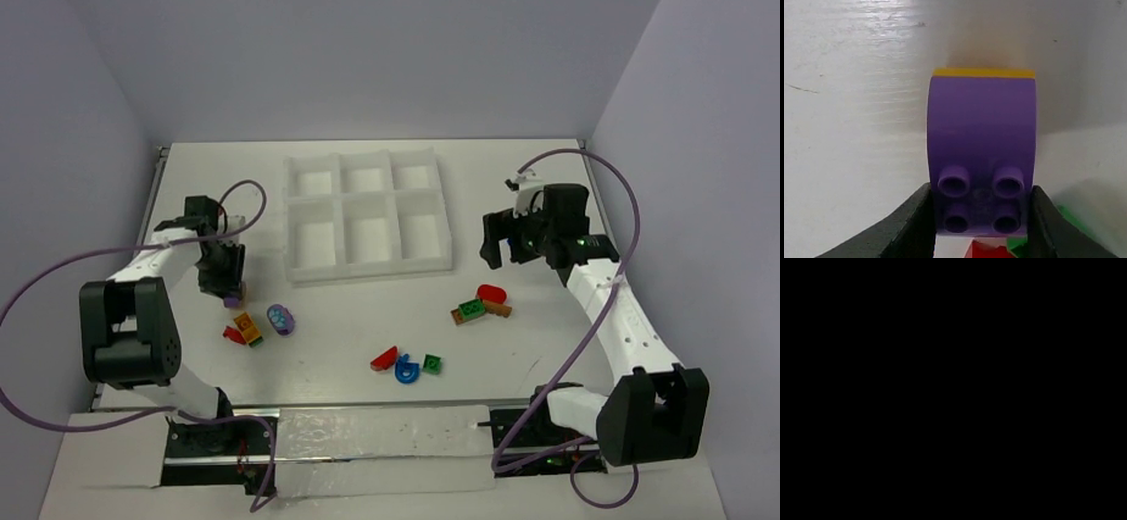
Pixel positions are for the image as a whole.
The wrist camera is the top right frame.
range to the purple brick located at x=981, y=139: 12.3cm
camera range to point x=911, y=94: 16.1cm
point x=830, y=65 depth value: 15.7cm
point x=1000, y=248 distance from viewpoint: 20.5cm
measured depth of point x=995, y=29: 14.4cm
